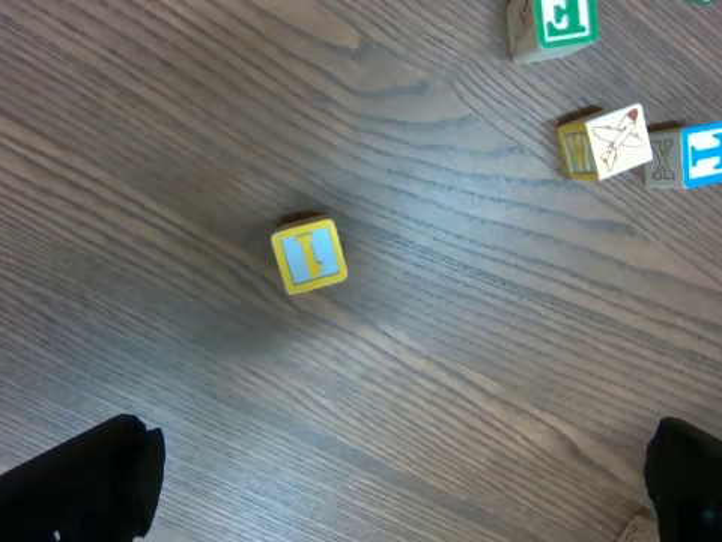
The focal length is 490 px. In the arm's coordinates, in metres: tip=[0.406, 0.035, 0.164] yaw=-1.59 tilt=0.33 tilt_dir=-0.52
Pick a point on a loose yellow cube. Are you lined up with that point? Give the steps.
Loose yellow cube: pixel (309, 255)
Where the gripper would land: (334, 283)
Error right in the image ≈ -0.012 m
Error up in the image ≈ 0.020 m
Image right, in the arm's axes = (cos(yaw), sin(yaw)) = (cos(-1.59), sin(-1.59)) = (-0.019, -1.000)
Image up, in the arm's axes = (-sin(yaw), cos(yaw)) = (1.000, -0.019)
Move = error right · image right + error up · image up = -0.012 · (-0.019, -1.000) + 0.020 · (1.000, -0.019) = (0.020, 0.012) m
Goal = tip + move = (0.406, 0.035) + (0.020, 0.012) = (0.426, 0.047) m
Distance to move = √(0.020² + 0.012²) = 0.023 m
Lined up (within 0.02 m)? 0.023 ≥ 0.02, so no
